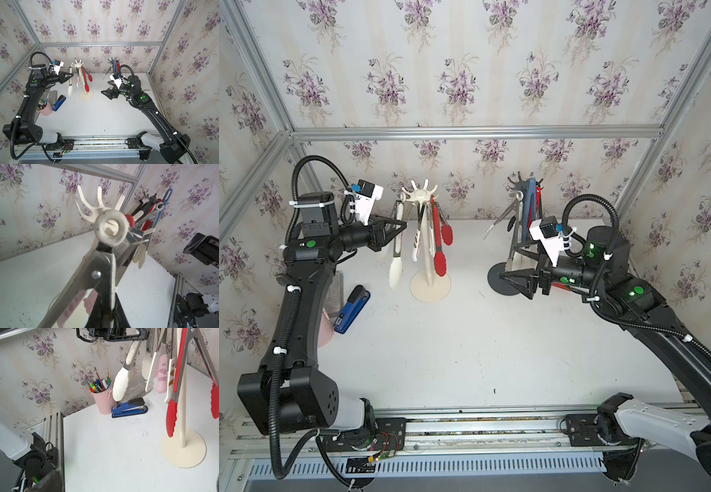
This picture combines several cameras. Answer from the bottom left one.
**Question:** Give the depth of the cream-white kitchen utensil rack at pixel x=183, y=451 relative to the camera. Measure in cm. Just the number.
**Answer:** 47.6

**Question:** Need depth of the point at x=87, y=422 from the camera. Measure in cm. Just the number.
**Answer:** 71.5

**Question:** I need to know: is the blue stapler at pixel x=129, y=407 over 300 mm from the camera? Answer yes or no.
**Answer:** yes

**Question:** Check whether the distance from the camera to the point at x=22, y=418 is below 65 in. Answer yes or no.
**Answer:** yes

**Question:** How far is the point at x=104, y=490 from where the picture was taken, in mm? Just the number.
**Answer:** 487

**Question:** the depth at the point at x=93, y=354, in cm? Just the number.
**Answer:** 71.7

